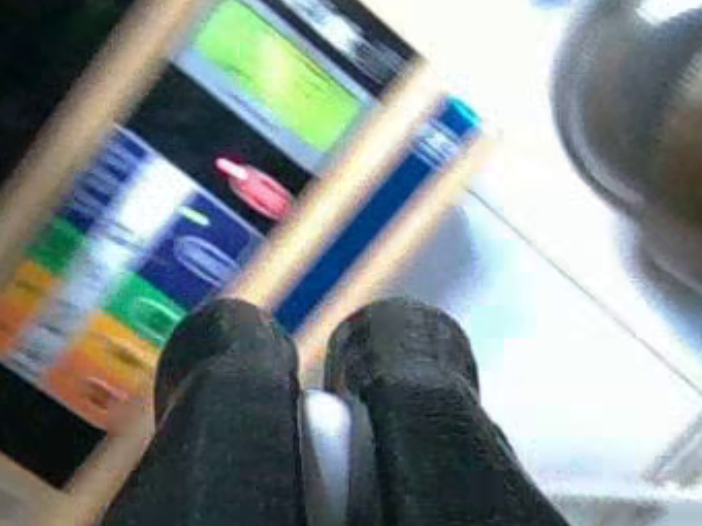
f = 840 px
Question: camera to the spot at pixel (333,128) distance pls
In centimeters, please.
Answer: 30.2 centimeters

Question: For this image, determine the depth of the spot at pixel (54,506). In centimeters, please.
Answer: 31.4 centimeters

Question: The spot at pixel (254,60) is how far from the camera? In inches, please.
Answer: 11.4 inches

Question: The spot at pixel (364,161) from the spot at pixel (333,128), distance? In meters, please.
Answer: 0.017 meters

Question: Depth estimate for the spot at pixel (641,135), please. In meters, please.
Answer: 0.440 meters

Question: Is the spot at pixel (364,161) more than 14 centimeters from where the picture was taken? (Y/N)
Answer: Y

